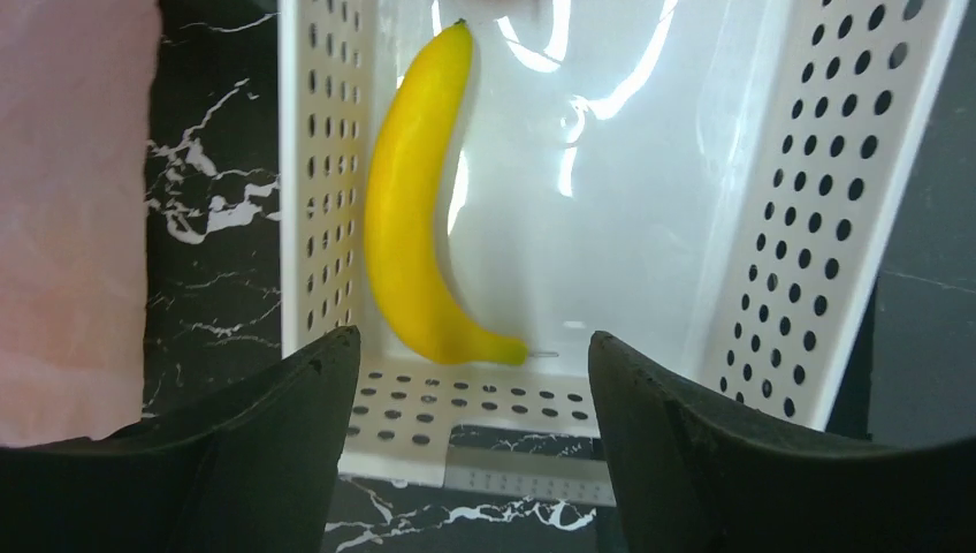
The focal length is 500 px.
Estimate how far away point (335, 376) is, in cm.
12.6
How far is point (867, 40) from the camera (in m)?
0.18
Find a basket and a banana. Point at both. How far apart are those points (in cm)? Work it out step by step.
Basket: pixel (672, 187), depth ≈ 24.6 cm
Banana: pixel (432, 323), depth ≈ 23.5 cm
Gap in the image plane ≈ 13.5 cm
Depth gap = 24.6 - 23.5 = 1.1 cm
Total distance = √(gap in the image plane² + depth gap²) = √(13.5² + 1.1²) = 13.5 cm
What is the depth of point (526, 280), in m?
0.26
